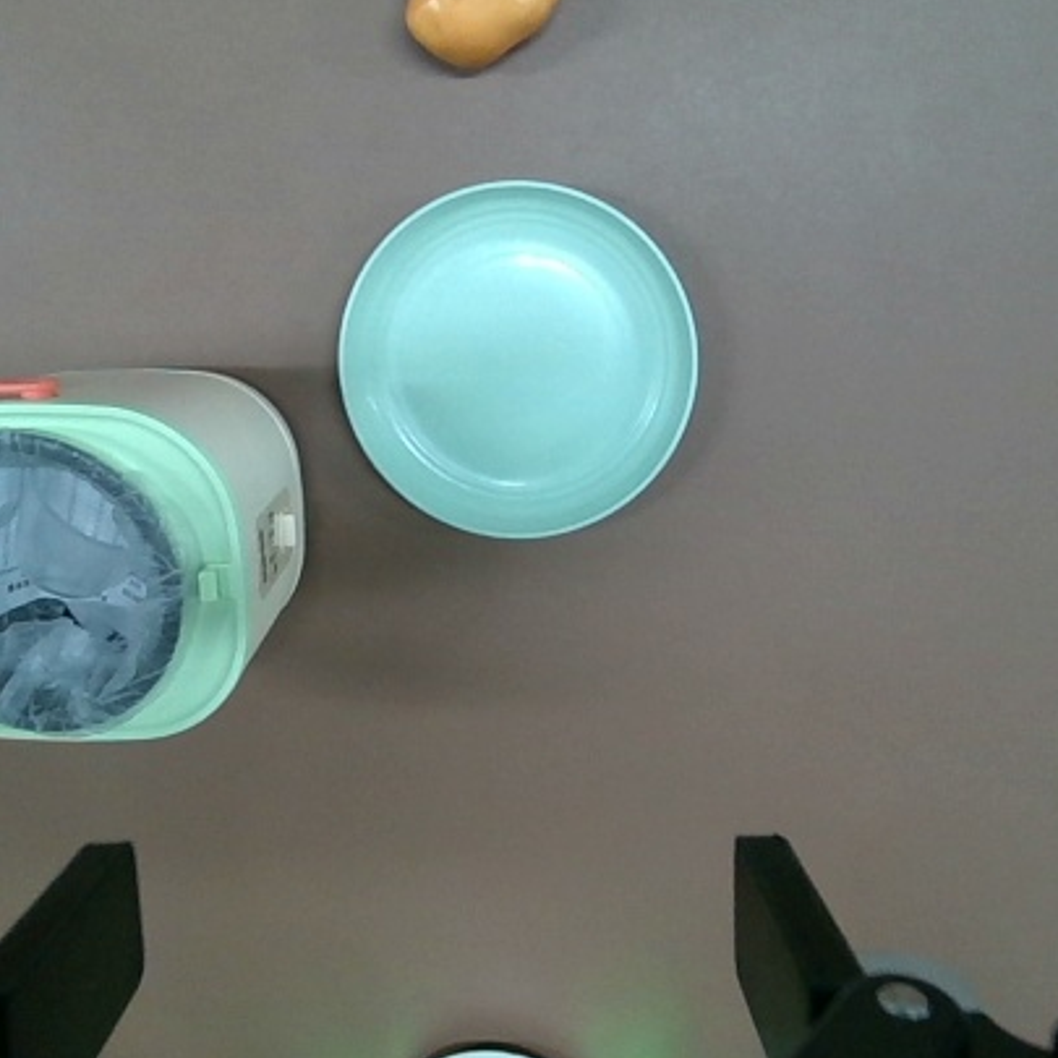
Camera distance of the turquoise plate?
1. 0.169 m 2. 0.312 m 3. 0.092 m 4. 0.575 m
4.
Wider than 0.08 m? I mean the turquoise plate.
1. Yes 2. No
1.
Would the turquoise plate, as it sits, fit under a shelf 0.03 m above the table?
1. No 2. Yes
2.
